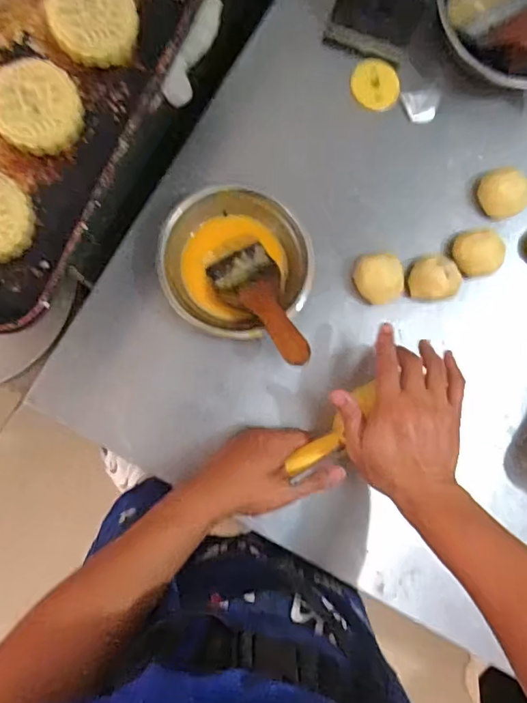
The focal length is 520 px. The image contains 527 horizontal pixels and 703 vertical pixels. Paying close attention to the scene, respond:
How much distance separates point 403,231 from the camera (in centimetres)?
64.5

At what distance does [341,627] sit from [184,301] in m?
0.353

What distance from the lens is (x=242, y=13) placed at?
59.8cm

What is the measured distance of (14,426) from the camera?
1312mm

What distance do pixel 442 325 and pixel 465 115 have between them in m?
0.257

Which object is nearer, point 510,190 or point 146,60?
point 146,60

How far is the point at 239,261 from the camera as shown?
1.928ft

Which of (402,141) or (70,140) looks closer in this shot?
(70,140)

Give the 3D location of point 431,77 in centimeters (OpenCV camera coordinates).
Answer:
(20.4, -33.2, 63.4)

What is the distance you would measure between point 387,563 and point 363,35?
62.8 cm

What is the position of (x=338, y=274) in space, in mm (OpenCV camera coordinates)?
(90, -93, 627)

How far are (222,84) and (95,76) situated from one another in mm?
230

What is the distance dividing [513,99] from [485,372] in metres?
0.333

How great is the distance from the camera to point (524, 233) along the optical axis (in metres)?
0.651

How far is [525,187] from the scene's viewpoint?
2.004 ft

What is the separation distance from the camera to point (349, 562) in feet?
2.381

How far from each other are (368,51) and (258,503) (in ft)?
1.768

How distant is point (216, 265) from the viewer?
59.0 centimetres

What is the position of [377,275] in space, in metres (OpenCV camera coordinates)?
(0.128, -0.086, 0.590)

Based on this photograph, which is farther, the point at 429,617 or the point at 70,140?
the point at 429,617

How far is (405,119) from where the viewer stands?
0.637m
